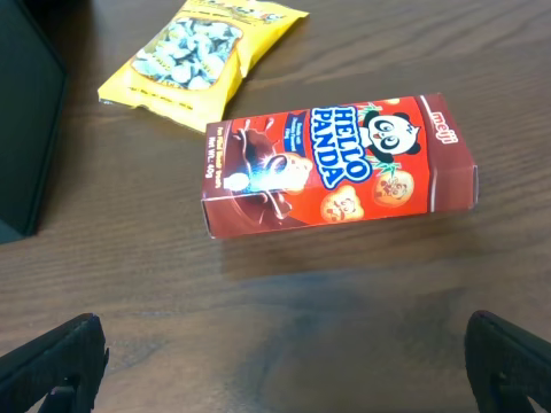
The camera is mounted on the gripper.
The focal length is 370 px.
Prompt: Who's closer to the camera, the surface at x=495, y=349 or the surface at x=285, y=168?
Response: surface at x=495, y=349

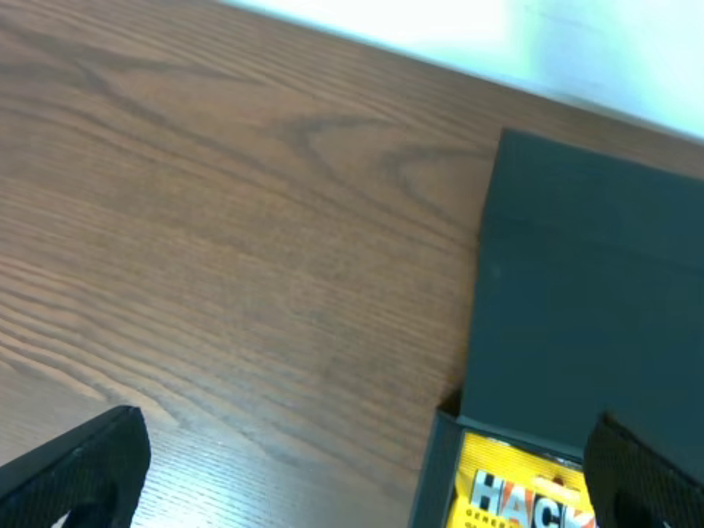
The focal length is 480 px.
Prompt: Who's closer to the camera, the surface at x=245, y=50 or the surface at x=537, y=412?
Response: surface at x=537, y=412

